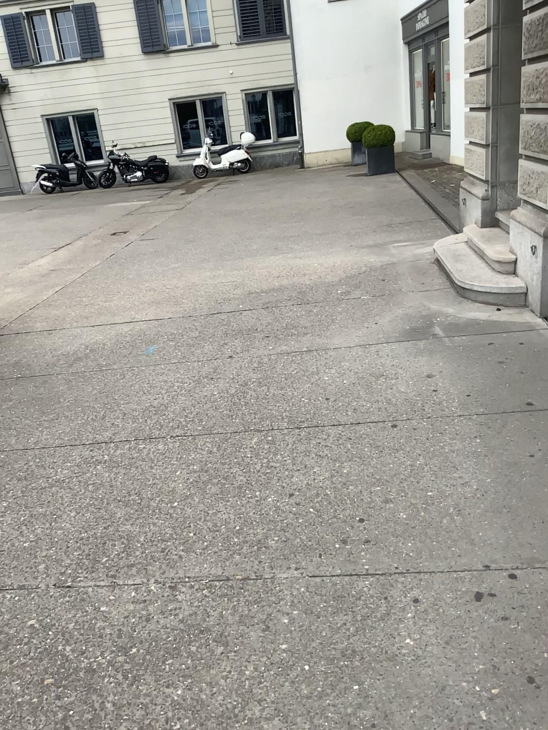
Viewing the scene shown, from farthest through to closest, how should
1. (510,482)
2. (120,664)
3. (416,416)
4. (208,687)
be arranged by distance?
1. (416,416)
2. (510,482)
3. (120,664)
4. (208,687)

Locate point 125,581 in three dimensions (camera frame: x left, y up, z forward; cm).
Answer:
(55, -85, 229)

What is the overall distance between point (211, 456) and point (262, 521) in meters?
0.63

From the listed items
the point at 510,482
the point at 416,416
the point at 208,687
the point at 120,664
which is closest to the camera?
the point at 208,687

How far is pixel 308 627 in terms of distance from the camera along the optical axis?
198cm

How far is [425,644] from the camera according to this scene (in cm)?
185

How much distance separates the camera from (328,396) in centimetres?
350

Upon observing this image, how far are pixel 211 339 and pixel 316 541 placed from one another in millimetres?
2523

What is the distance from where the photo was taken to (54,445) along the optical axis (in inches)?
133

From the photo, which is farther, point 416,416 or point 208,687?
point 416,416

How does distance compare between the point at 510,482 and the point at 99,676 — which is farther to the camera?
the point at 510,482

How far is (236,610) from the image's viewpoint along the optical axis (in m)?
2.08

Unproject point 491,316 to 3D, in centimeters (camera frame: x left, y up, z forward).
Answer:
(-156, 29, 433)

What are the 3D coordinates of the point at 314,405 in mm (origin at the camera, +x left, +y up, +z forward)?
(-233, -271, 3428)

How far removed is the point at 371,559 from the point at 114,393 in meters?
2.26

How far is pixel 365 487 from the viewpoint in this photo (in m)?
2.64

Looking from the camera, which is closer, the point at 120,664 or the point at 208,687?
the point at 208,687

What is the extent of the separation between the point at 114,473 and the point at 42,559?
2.00 ft

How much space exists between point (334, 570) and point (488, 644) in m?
0.57

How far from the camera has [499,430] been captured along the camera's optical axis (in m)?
2.91

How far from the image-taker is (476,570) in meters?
2.10

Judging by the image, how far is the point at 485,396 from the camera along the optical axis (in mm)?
3234

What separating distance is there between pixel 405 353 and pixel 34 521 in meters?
2.38
